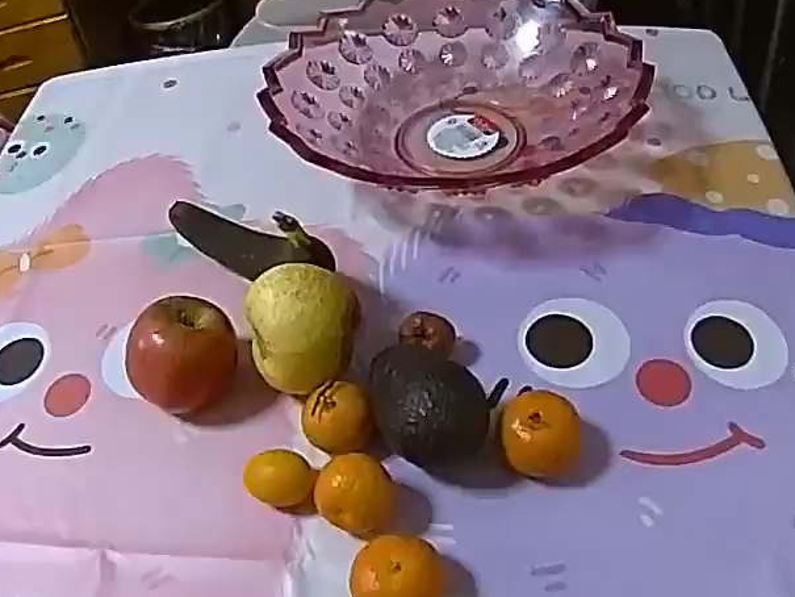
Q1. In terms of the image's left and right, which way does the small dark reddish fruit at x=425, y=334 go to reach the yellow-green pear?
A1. left

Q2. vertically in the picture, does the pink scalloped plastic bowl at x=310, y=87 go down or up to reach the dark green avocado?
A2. down

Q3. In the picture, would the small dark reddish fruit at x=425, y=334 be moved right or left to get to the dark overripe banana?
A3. left

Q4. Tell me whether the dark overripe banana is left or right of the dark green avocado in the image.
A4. left

